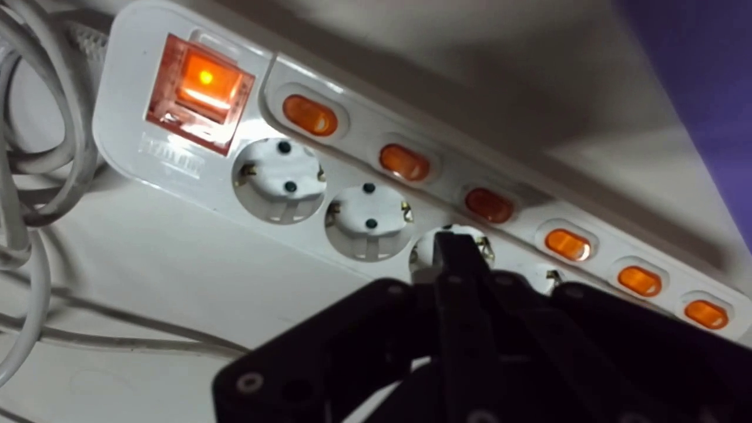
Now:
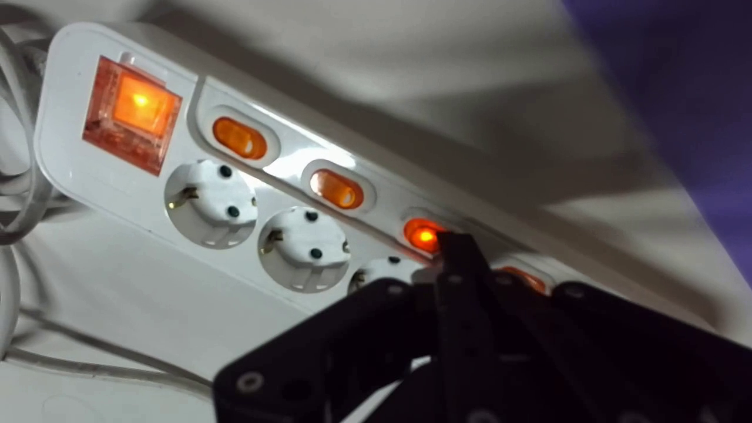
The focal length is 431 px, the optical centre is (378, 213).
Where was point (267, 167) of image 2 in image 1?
[336, 143]
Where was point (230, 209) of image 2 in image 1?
[287, 184]
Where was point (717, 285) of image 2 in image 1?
[723, 235]
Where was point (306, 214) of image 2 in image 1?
[364, 186]
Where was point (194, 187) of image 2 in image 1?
[251, 163]
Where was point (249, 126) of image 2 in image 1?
[320, 103]
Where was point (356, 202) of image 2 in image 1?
[422, 174]
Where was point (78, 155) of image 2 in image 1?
[141, 137]
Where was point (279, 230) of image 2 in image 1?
[337, 203]
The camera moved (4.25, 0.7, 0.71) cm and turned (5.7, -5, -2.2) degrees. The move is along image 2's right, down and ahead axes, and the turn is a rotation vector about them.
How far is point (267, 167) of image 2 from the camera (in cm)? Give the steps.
Same point in image 1: (336, 143)
Lens distortion: small
Corrected for the turn = (336, 143) rotated by (-5.7, 5, 2.2) degrees = (376, 186)
Parallax in x = 376 − 267 = 109 px
Pixels from centre = 376 − 378 = -2 px
Depth = (focal length × move right − pixels from centre × move ahead) ÷ parallax = (431 × 4.25 − (-2) × 0.71) ÷ 109 = (1831.75 − (-1.42)) ÷ 109 = 1833.17 ÷ 109 = 16.8 cm
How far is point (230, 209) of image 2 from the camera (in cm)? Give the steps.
Same point in image 1: (287, 184)
Lens distortion: small
Corrected for the turn = (287, 184) rotated by (-5.7, 5, 2.2) degrees = (326, 224)
Parallax in x = 326 − 230 = 96 px
Pixels from centre = 326 − 378 = -52 px
Depth = (focal length × move right − pixels from centre × move ahead) ÷ parallax = (431 × 4.25 − (-52) × 0.71) ÷ 96 = (1831.75 − (-36.92)) ÷ 96 = 1868.67 ÷ 96 = 19.5 cm
